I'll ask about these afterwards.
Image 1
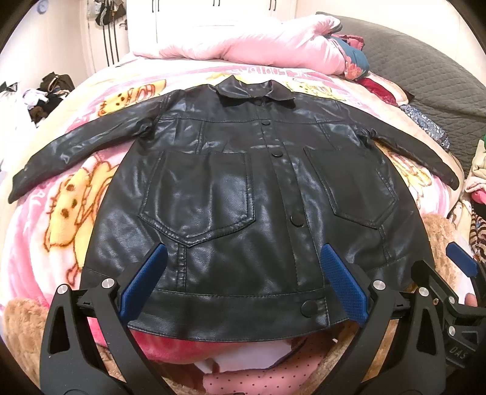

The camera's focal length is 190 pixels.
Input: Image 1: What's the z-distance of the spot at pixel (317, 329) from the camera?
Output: Approximately 12.6 centimeters.
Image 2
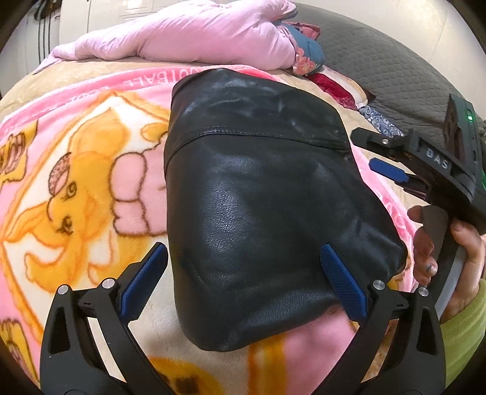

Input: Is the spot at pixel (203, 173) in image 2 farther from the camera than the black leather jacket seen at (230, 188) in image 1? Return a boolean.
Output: False
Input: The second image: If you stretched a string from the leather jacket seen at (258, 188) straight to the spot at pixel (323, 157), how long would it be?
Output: Approximately 8.1 centimeters.
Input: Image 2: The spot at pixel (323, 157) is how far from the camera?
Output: Approximately 16.3 centimeters.
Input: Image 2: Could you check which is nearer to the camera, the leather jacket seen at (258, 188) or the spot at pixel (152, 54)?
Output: The leather jacket seen at (258, 188).
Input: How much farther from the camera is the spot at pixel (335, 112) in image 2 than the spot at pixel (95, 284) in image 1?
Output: 8.8 centimeters.
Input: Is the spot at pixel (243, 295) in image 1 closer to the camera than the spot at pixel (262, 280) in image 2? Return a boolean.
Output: False
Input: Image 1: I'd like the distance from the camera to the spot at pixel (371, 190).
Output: Approximately 23.1 centimeters.
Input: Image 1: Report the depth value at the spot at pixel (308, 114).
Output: Approximately 38.5 centimeters.
